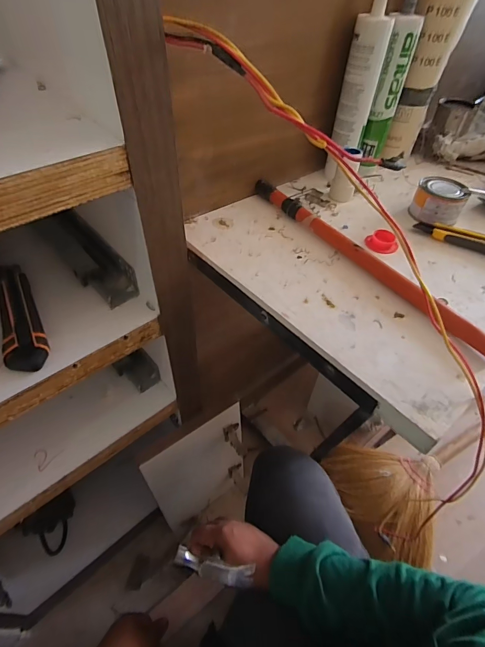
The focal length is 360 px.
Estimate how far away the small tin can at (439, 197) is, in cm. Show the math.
Endpoints: (414, 192), (461, 212)
Actual size ≈ 7.5 cm
Apparent size = √((461 - 414)² + (212 - 192)²) = 51 px
Depth = focal length × actual size / apparent size = 360 × 7.5 / 51 = 52.9 cm
